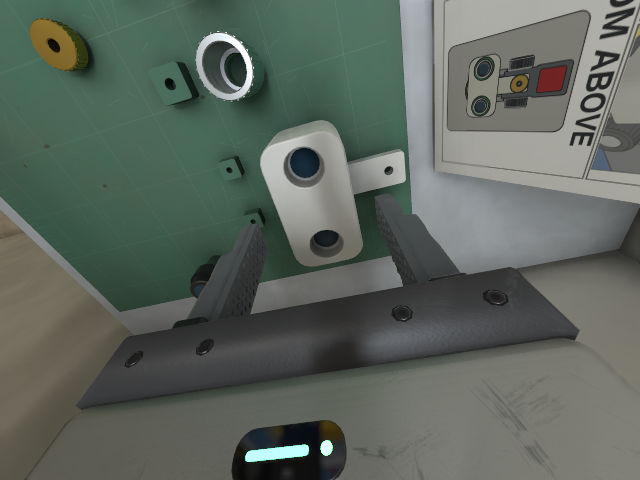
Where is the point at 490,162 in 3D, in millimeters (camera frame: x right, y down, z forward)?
(119, -54, 171)

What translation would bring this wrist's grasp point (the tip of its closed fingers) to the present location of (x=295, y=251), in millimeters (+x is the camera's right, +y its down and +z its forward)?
(-18, 19, 37)

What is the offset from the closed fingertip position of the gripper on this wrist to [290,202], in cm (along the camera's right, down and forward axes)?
(-1.9, -1.5, 1.5)

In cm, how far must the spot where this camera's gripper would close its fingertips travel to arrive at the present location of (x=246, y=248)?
4.7

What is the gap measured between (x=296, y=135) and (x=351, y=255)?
0.312 feet

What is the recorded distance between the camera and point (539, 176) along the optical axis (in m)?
0.151

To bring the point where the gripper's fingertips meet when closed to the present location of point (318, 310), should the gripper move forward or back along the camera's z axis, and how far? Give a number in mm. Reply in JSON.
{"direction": "back", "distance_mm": 88}

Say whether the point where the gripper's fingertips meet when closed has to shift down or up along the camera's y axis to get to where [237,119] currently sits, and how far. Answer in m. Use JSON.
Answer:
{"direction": "up", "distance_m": 0.084}

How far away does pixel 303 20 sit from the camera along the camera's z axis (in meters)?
0.162

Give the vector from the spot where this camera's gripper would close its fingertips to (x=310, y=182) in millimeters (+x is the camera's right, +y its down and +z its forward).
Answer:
(-5, -29, 16)

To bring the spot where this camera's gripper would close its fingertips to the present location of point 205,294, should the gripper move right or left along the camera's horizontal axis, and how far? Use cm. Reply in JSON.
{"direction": "left", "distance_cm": 4.7}

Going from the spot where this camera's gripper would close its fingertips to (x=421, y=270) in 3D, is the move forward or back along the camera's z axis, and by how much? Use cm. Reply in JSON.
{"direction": "back", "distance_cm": 6.7}

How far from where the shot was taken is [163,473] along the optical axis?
42mm

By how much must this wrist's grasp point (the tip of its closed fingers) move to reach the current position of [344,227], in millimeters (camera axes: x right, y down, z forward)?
(19, 1, 26)

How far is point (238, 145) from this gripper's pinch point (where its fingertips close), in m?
0.108

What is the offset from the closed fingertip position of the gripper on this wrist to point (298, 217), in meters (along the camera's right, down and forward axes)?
(-0.014, -0.006, 0.022)

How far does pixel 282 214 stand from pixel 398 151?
0.334 ft

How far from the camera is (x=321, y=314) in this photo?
6.3cm

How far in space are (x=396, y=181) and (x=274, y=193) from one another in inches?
4.01

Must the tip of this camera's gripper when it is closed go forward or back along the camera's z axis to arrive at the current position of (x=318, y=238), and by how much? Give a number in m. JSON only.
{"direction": "forward", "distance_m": 0.045}
